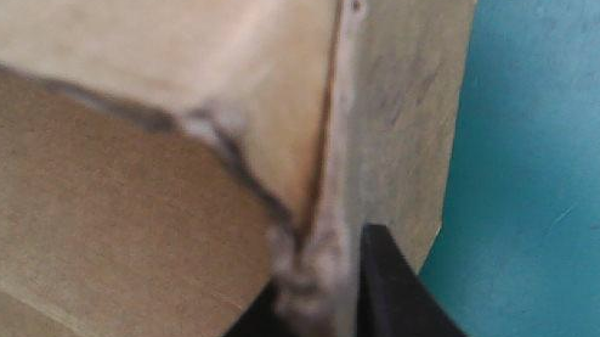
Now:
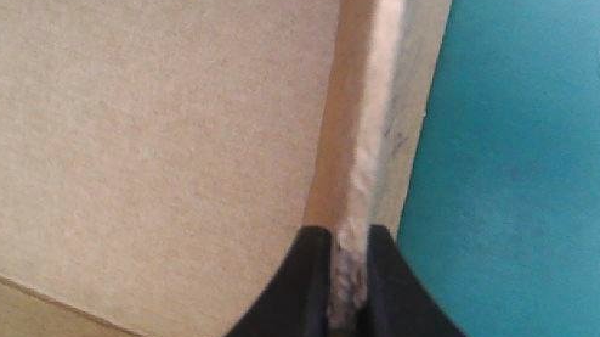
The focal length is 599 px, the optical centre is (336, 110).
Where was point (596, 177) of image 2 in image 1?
out of view
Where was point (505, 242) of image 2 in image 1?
[586, 85]
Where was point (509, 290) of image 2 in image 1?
[590, 123]
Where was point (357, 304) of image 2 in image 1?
on the gripper
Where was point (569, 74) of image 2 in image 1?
out of view
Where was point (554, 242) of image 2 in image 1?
out of view
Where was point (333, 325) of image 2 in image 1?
on the gripper
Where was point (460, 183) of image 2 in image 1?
[550, 44]
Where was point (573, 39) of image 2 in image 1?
out of view
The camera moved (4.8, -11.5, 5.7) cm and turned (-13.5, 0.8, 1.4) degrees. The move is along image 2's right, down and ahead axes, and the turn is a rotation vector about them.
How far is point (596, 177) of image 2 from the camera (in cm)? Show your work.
Match in image 1: out of view, so can't triangulate
Depth ≈ 17.9 cm
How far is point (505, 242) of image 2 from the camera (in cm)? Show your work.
Match in image 1: (586, 85)
Lens distortion: small
Corrected for the turn = (586, 85) rotated by (13.5, -0.8, -1.4) degrees = (583, -66)
Disparity in y = -66 − 242 = -308 px
Pixels from centre = -66 − 110 = -176 px
Depth = (focal length × move down − pixels from centre × move ahead) / disparity = (599 × (-11.5) − (-176) × 5.7) / (-308) = (-6888.5 − (-1003.2)) / (-308) = -5885.3 / (-308) = 19.1 cm
